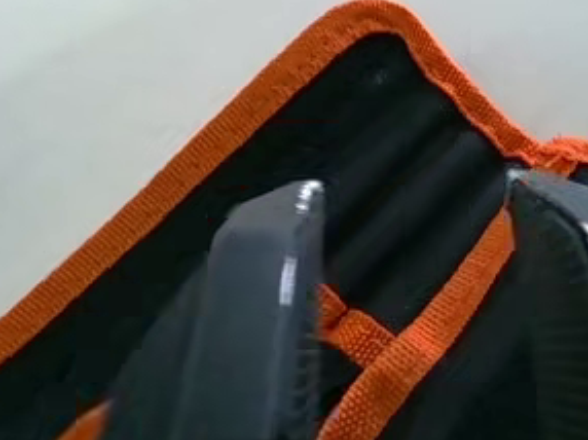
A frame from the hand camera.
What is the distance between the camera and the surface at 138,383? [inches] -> 2.7
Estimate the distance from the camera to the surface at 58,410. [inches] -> 7.1
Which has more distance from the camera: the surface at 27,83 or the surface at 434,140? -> surface at 27,83
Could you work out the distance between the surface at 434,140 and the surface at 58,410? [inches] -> 4.1
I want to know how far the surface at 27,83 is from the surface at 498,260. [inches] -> 7.2
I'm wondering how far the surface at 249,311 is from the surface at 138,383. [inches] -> 0.4
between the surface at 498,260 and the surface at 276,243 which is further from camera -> surface at 498,260
